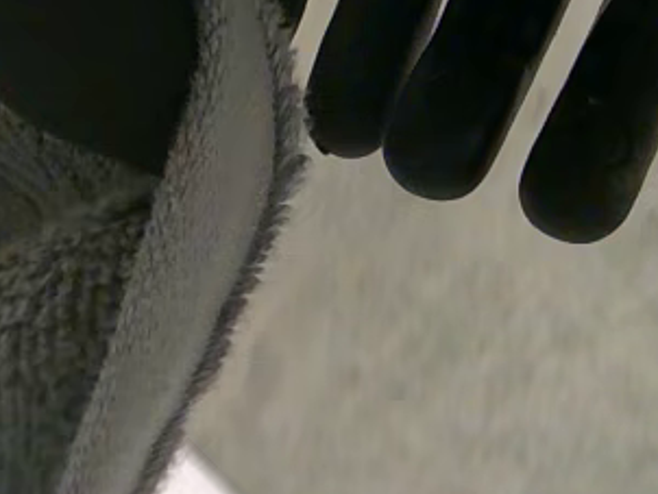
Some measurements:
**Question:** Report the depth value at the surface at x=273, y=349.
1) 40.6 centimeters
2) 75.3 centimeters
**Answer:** 2) 75.3 centimeters

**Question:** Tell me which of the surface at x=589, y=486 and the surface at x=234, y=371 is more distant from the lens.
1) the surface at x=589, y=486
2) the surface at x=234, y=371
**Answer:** 2) the surface at x=234, y=371

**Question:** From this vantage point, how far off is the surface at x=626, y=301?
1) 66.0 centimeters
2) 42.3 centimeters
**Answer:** 1) 66.0 centimeters

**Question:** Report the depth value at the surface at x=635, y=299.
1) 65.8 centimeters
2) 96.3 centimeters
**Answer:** 1) 65.8 centimeters

